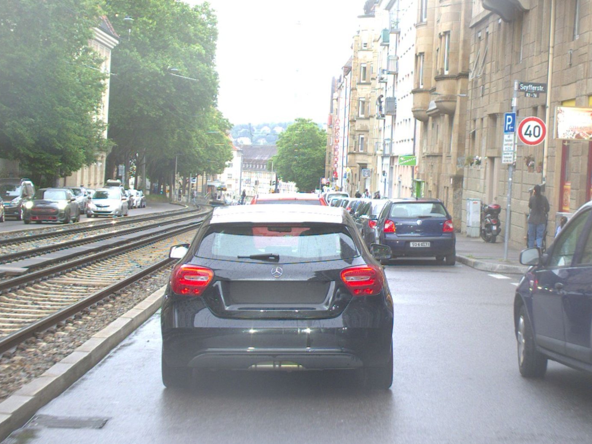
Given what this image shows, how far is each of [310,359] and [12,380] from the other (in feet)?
8.61

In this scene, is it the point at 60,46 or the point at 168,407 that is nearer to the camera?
the point at 168,407

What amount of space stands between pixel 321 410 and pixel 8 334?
5.98 meters

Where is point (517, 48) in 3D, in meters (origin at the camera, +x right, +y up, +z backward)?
(7.27, 5.65, -47.88)

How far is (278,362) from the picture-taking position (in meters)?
10.4

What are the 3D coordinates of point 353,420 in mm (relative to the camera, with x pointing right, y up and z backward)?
(386, -1338, -9895)

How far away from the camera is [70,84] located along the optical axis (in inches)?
2828

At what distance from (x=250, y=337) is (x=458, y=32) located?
5217 centimetres

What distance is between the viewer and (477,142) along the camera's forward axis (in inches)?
2338

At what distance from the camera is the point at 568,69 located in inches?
1476

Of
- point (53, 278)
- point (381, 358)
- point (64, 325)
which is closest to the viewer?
point (381, 358)

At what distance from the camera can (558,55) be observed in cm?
3926

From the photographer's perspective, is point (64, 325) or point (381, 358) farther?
point (64, 325)

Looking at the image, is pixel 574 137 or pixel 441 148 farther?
pixel 441 148

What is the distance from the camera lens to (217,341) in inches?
411

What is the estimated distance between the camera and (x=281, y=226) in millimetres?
10590

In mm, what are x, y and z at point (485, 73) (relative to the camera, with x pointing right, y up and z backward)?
(7103, 5545, -54622)

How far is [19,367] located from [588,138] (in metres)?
23.9

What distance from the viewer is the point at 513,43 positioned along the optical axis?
157 ft

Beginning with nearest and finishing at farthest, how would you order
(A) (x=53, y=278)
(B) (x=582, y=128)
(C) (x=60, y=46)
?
(A) (x=53, y=278) → (B) (x=582, y=128) → (C) (x=60, y=46)

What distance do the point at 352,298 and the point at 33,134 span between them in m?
62.1

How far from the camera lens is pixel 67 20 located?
250 feet

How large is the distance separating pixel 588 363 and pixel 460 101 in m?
51.0
